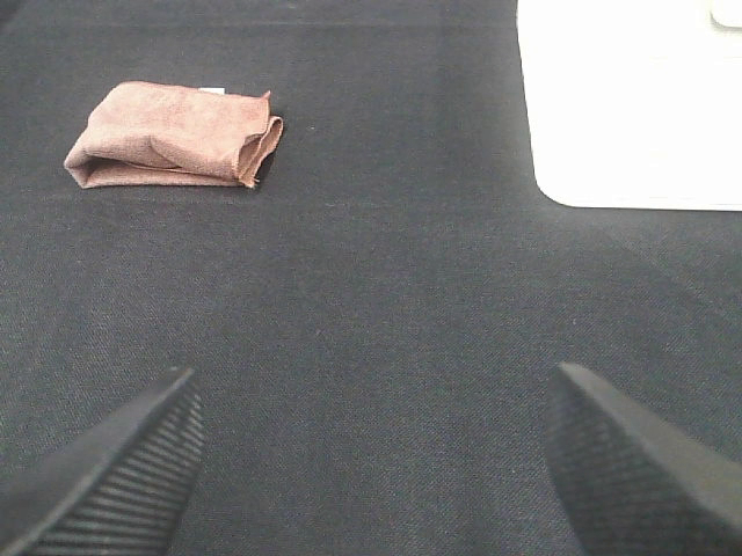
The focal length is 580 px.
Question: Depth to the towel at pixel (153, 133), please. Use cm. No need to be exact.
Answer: Estimated at 49 cm.

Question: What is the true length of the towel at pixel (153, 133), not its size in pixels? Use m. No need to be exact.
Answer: Probably 0.17 m.

